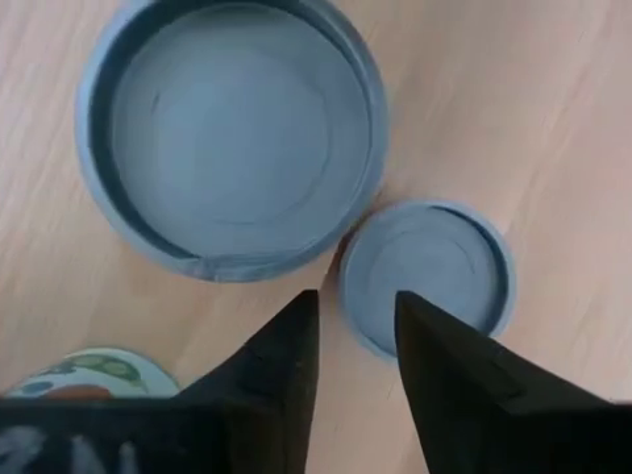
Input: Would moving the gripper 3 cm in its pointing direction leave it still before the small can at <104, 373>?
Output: No
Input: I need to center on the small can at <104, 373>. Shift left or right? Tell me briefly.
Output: Left, that's it.
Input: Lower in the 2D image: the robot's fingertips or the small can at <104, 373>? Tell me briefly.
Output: In the 2D image, the small can at <104, 373> appears lower than the robot's fingertips.
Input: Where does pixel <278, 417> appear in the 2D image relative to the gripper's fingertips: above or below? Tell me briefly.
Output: In the 2D image, pixel <278, 417> is below the gripper's fingertips.
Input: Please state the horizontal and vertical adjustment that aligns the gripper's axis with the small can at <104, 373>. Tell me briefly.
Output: It's 7.7 cm left and 3.2 cm down.
